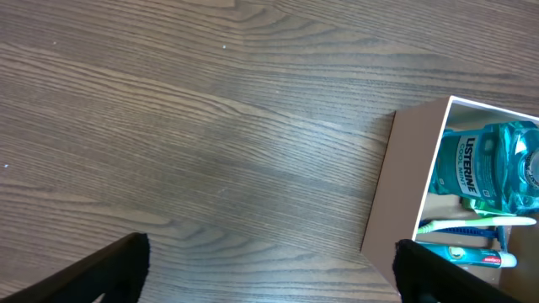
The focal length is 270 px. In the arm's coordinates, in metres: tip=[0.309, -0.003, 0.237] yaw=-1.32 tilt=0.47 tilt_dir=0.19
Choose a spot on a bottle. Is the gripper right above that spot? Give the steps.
Bottle: pixel (487, 159)
Where the gripper would land: (262, 181)
Offset right in the picture ≈ 0.190 m
Offset up in the picture ≈ 0.032 m
Picture right, in the arm's axes = (cos(yaw), sin(yaw)) = (cos(-1.32), sin(-1.32)) = (0.248, -0.969)
Picture up, in the arm's axes = (-sin(yaw), cos(yaw)) = (0.969, 0.248)
Move = offset right × picture right + offset up × picture up = 0.190 × (0.248, -0.969) + 0.032 × (0.969, 0.248) = (0.078, -0.176) m
New position = tip + move = (0.309, -0.003) + (0.078, -0.176) = (0.387, -0.179) m
Length of the move = √(0.078² + (-0.176)²) = 0.193 m
Lined up (within 0.02 m)? 0.193 ≥ 0.02, so no
